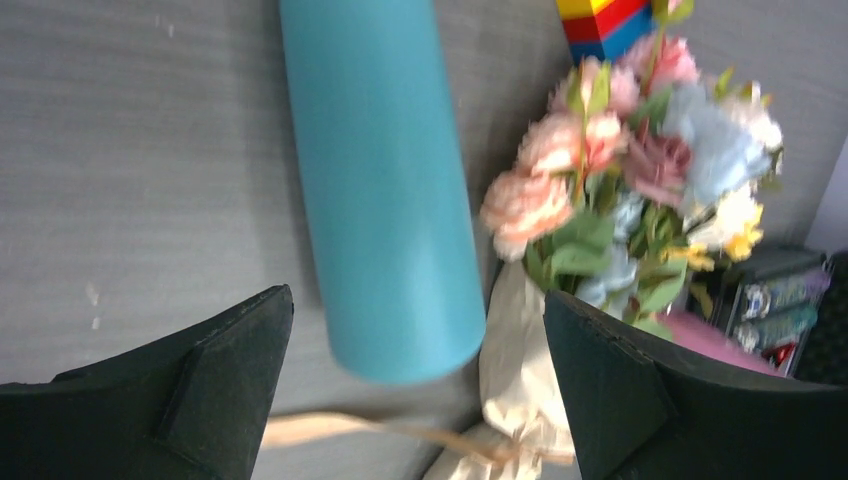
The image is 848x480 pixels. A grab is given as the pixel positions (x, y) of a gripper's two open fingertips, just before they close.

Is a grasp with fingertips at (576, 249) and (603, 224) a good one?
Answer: Yes

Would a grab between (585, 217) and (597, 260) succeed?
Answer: No

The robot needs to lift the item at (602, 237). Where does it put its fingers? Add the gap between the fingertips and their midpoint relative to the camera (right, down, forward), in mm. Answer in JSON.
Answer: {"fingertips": [[571, 242], [595, 203]], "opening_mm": 34, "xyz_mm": [104, -11, 279]}

